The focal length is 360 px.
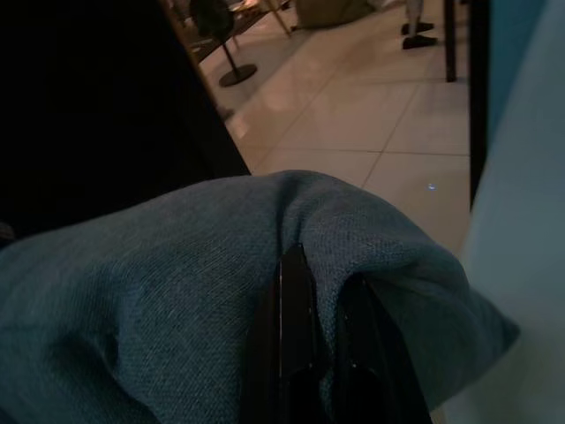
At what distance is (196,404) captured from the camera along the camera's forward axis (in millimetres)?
78

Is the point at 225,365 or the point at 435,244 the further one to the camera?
the point at 435,244

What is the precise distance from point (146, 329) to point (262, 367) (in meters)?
0.034

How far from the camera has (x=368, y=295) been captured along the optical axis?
0.080 metres

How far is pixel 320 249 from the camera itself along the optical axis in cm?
9.4

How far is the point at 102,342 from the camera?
90mm

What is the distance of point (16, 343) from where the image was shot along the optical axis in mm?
108

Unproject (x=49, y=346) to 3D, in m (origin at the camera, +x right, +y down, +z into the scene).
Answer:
(-0.060, 0.036, 0.094)

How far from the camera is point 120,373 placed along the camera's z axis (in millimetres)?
85

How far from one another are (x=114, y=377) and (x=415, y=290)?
0.277 ft

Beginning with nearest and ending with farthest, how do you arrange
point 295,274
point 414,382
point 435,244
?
1. point 414,382
2. point 295,274
3. point 435,244

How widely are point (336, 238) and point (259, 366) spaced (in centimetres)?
3.9

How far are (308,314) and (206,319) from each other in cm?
2.6

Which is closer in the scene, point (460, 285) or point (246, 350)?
point (246, 350)

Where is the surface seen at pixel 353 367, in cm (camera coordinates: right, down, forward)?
(1.3, 3.0, 6.7)

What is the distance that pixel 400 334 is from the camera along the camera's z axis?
0.073m

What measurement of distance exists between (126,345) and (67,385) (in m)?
0.020

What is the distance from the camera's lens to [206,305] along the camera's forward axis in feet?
0.291

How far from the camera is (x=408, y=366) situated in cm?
6.7

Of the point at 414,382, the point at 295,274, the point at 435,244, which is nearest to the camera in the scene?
the point at 414,382

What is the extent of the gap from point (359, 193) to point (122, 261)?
0.076 m

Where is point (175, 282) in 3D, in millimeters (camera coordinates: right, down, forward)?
(-27, 19, 91)
